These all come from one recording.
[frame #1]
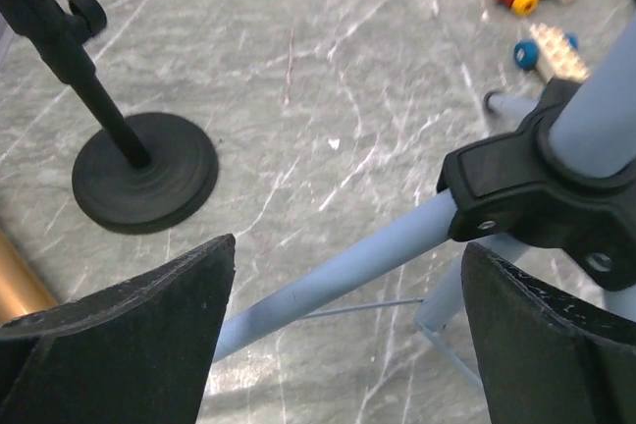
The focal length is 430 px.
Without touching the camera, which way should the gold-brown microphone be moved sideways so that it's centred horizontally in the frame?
right

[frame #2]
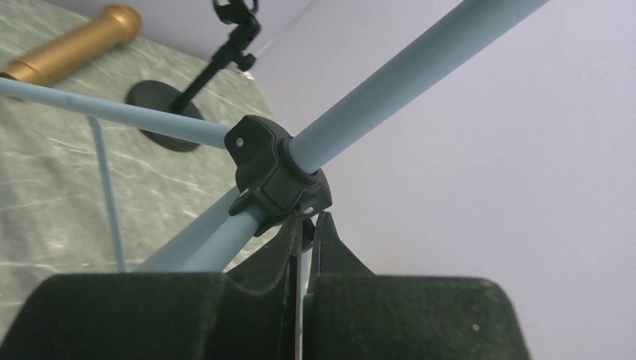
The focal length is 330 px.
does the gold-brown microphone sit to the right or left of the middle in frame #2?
left

